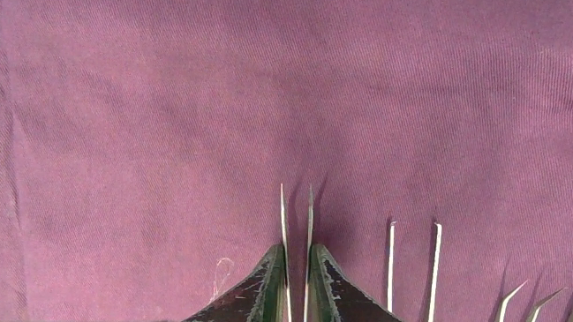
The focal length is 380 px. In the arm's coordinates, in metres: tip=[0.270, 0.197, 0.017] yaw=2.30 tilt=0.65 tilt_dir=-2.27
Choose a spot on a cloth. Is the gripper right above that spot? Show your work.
Cloth: pixel (465, 106)
Spot straight below the gripper: (298, 251)
Offset right in the picture ≈ 0.058 m
Offset up in the picture ≈ 0.056 m
Picture right, in the arm's axes = (cos(yaw), sin(yaw)) = (cos(2.30), sin(2.30)) = (-0.666, 0.746)
Picture up, in the arm's axes = (-sin(yaw), cos(yaw)) = (-0.746, -0.666)
Move = offset right · picture right + offset up · picture up = 0.058 · (-0.666, 0.746) + 0.056 · (-0.746, -0.666) = (-0.080, 0.006) m
New position = tip + move = (0.270, 0.197) + (-0.080, 0.006) = (0.190, 0.203) m
Distance to move = √((-0.080)² + 0.006²) = 0.080 m
Lined up (within 0.02 m)? 0.080 ≥ 0.02, so no
